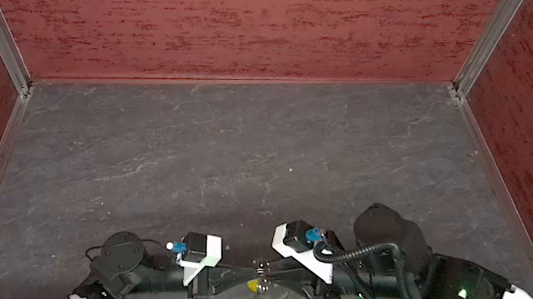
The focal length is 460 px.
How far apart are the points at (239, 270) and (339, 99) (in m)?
0.682
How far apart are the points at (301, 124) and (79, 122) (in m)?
0.558
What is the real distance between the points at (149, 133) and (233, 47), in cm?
30.7
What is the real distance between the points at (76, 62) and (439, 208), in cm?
96.2
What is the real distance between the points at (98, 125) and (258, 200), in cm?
44.1
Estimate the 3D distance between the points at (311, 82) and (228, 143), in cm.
30.8
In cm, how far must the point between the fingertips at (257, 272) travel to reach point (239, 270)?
3.2
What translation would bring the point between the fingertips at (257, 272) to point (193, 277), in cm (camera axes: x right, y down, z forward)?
-9.1, -0.9, -5.0
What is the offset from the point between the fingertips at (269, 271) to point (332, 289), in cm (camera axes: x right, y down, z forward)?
7.4, 0.0, -7.7
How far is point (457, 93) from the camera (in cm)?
126.5
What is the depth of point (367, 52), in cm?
120.0
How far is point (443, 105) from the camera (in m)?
1.203
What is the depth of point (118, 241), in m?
0.613
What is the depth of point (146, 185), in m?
1.034
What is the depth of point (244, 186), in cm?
103.7
